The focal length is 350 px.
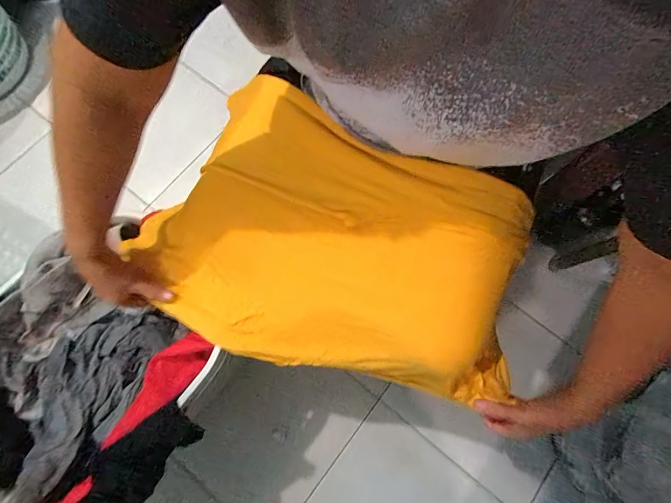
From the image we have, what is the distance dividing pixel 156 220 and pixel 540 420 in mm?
558

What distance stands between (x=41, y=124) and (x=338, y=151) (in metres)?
1.10

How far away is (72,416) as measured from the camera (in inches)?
20.65

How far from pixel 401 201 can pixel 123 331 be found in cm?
48.7

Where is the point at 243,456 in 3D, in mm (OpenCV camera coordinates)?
(-202, 449, 767)

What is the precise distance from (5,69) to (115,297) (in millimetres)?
1066

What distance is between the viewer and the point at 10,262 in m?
0.94

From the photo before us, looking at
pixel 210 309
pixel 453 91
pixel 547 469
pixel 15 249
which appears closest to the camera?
pixel 453 91

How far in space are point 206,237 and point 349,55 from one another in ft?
0.94

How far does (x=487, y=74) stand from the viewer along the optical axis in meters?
0.25

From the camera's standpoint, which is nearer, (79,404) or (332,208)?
(332,208)

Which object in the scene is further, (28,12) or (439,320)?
(28,12)

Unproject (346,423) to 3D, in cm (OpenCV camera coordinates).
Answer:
(2.6, 41.3, 83.6)

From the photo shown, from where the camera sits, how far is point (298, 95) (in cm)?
43.2

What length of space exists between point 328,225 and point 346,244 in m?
0.03

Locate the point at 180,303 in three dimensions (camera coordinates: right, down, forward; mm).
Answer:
(-210, 70, 475)

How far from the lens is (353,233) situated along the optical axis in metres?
0.44

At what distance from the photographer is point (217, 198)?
1.467 ft

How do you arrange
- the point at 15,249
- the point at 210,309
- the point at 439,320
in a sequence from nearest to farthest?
the point at 439,320, the point at 210,309, the point at 15,249

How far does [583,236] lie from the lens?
0.75 m

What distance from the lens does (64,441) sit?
1.676 ft

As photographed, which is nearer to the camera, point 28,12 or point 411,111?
point 411,111

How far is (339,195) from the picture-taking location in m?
0.44
